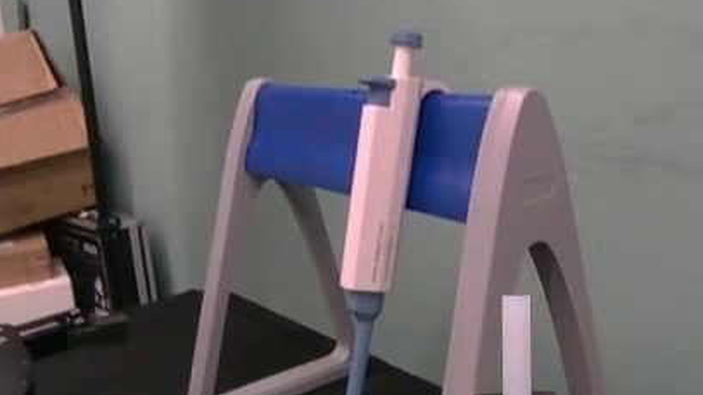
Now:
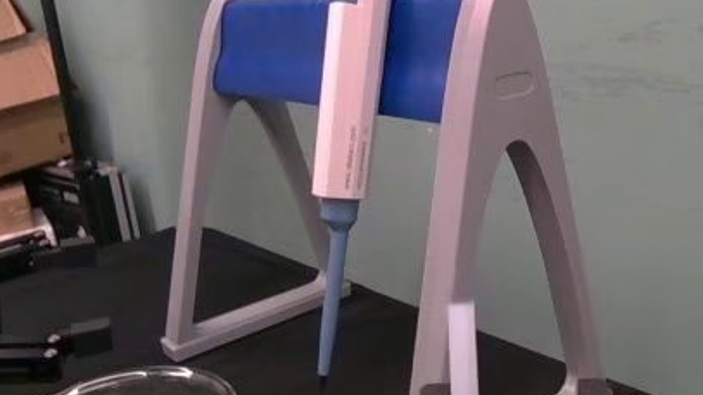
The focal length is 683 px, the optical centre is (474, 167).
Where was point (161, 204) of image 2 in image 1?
[179, 262]
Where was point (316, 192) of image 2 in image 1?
[344, 284]
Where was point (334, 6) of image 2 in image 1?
[367, 108]
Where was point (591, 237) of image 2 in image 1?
[605, 311]
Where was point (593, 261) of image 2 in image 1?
[606, 335]
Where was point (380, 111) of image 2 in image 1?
[408, 206]
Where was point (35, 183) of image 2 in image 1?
[55, 233]
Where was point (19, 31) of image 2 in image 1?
[52, 86]
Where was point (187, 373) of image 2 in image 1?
out of view
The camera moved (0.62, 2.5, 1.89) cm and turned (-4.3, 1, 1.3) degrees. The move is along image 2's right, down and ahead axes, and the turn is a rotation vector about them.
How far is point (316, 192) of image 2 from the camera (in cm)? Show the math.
Match in image 1: (344, 284)
Lens distortion: small
Without the rotation = (344, 284) rotated by (4.3, -1, -1.3) degrees = (335, 235)
Disparity in y = 235 − 192 = 43 px
Pixels from centre = 235 − 167 = 68 px
Depth = (focal length × move down − pixels from centre × move ahead) ÷ disparity = (683 × 2.5 − 68 × 1.89) ÷ 43 = (1707.5 − 128.52) ÷ 43 = 1578.98 ÷ 43 = 36.7 cm
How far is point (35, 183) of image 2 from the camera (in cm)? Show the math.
Match in image 1: (55, 233)
Lens distortion: small
Without the rotation = (55, 233) rotated by (4.3, -1, -1.3) degrees = (42, 192)
Disparity in y = 192 − 183 = 9 px, too small to triangulate
Depth by eye ≈ 167.3 cm
